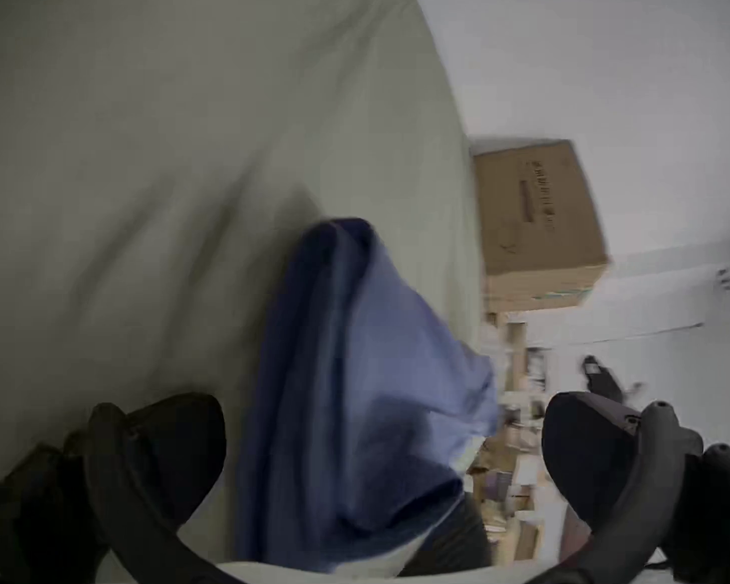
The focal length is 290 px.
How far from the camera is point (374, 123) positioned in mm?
202

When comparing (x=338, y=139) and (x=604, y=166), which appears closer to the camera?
(x=338, y=139)

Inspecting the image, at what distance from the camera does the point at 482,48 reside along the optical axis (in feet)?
2.105

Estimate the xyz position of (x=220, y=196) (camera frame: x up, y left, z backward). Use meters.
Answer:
(0.032, 0.051, -0.088)

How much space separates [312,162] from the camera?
0.440 feet

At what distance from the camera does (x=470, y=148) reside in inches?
43.20

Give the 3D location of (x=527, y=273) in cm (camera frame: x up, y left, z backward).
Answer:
(5.6, -56.4, -88.5)

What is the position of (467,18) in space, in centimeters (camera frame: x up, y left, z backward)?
(82.1, -30.0, -54.9)

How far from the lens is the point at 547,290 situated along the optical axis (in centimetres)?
99.5

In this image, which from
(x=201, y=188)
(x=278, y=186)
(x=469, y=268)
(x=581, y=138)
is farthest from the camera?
(x=581, y=138)

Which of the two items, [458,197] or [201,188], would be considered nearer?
[201,188]

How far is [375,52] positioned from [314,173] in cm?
18.8

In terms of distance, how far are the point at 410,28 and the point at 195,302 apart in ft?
1.840

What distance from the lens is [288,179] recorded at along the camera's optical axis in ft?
0.392

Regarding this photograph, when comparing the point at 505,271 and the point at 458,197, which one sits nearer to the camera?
the point at 458,197

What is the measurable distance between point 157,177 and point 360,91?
0.177m

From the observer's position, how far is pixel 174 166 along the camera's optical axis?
0.234 feet

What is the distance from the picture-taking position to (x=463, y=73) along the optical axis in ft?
2.471

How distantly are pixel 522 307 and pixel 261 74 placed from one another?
137.9cm

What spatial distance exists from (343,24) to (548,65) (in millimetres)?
969

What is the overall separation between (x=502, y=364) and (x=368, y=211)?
1091 mm

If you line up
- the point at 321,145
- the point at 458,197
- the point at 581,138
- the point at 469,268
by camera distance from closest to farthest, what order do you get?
the point at 321,145, the point at 458,197, the point at 469,268, the point at 581,138

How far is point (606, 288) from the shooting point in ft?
6.359
